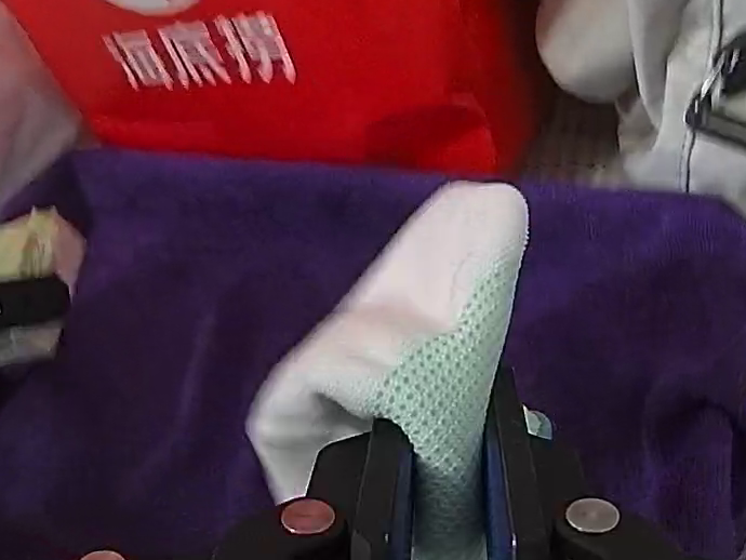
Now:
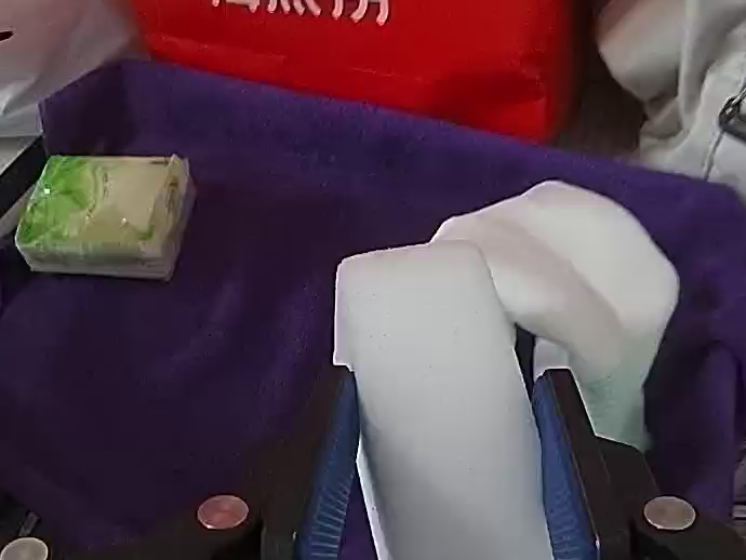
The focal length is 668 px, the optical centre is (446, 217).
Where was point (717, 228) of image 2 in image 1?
[702, 251]
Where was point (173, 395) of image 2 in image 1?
[145, 506]
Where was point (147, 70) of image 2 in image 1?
[94, 158]
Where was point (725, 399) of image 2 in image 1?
[719, 472]
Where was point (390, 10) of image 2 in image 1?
[295, 61]
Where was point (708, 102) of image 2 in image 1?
[674, 96]
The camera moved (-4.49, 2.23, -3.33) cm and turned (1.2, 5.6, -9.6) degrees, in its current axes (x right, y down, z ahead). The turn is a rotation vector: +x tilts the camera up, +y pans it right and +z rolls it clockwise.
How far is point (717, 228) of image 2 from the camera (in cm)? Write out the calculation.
In image 1: (702, 251)
Lens distortion: too large to triangulate
Estimated depth ≈ 24.0 cm
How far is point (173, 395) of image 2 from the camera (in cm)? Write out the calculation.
In image 1: (145, 506)
Lens distortion: too large to triangulate
Estimated depth ≈ 23.1 cm
